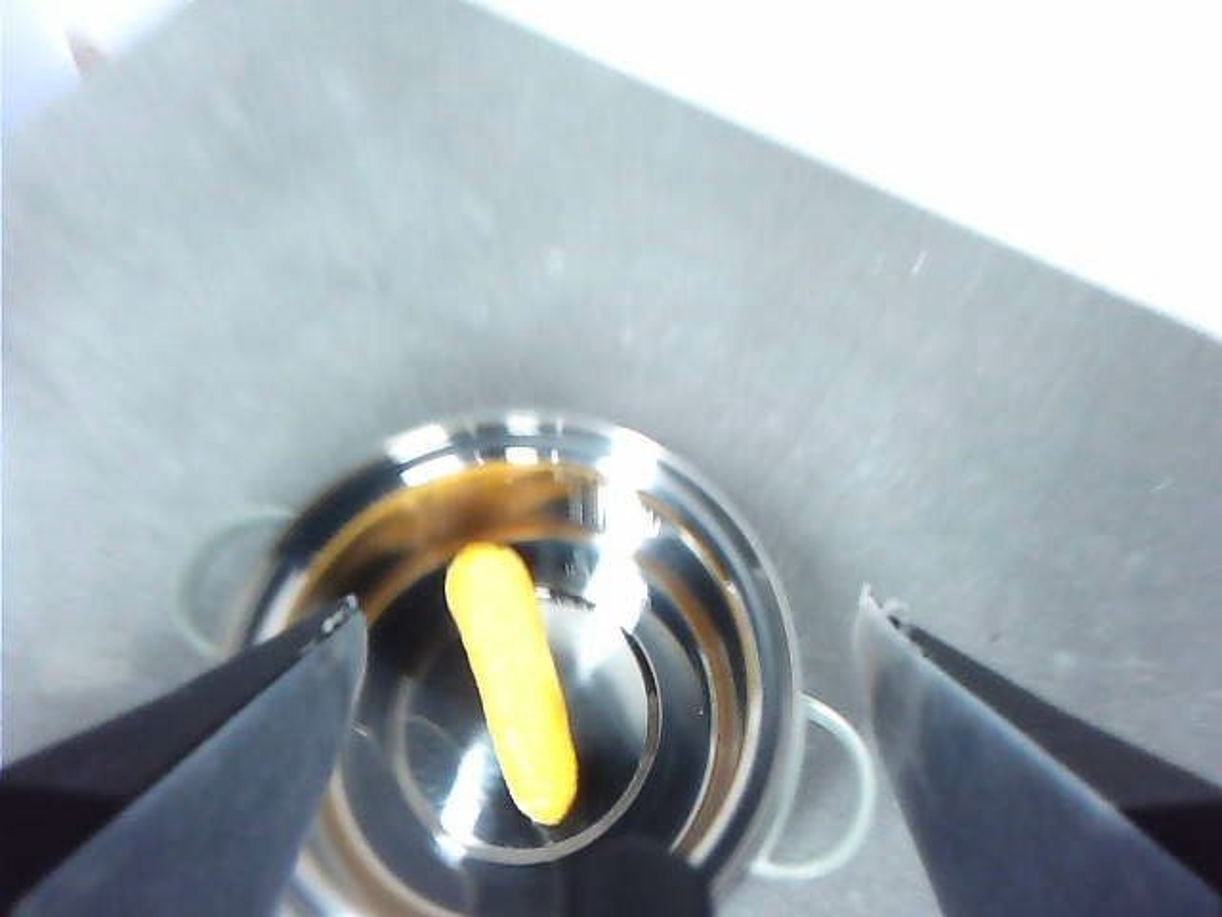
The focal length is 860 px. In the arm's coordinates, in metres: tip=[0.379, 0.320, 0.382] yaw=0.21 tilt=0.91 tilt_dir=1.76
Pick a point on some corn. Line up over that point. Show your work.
Corn: at (512, 677)
Going straight down, the gripper lands at: (597, 887)
Offset right in the image ≈ -0.041 m
Offset up in the image ≈ 0.077 m
Image right, in the arm's axes = (cos(yaw), sin(yaw)) = (cos(0.21), sin(0.21)) = (0.978, 0.208)
Image up, in the arm's axes = (-sin(yaw), cos(yaw)) = (-0.208, 0.978)
Move = offset right × image right + offset up × image up = -0.041 × (0.978, 0.208) + 0.077 × (-0.208, 0.978) = (-0.056, 0.067) m
Goal = tip + move = (0.379, 0.320) + (-0.056, 0.067) = (0.323, 0.387) m
Length of the move = √((-0.056)² + 0.067²) = 0.087 m
Lined up before the move (within 0.02 m)? 0.087 ≥ 0.02, so no
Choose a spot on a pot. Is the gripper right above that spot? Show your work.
Pot: at (737, 574)
Going straight down, the gripper lands at: (597, 887)
Offset right in the image ≈ 0.058 m
Offset up in the image ≈ 0.112 m
Image right, in the arm's axes = (cos(yaw), sin(yaw)) = (cos(0.21), sin(0.21)) = (0.978, 0.208)
Image up, in the arm's axes = (-sin(yaw), cos(yaw)) = (-0.208, 0.978)
Move = offset right × image right + offset up × image up = 0.058 × (0.978, 0.208) + 0.112 × (-0.208, 0.978) = (0.033, 0.122) m
Goal = tip + move = (0.379, 0.320) + (0.033, 0.122) = (0.412, 0.442) m
Length of the move = √(0.033² + 0.122²) = 0.126 m
Lined up (within 0.02 m)? 0.126 ≥ 0.02, so no
